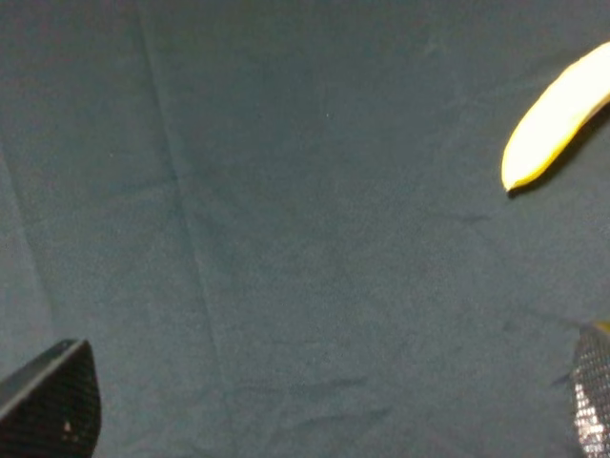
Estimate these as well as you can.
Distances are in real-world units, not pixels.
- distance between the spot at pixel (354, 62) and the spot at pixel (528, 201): 15.1 cm
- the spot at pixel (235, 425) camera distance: 30.8 cm
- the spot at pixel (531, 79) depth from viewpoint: 39.8 cm
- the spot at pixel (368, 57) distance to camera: 40.6 cm
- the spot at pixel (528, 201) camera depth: 35.9 cm
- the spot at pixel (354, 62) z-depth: 40.5 cm
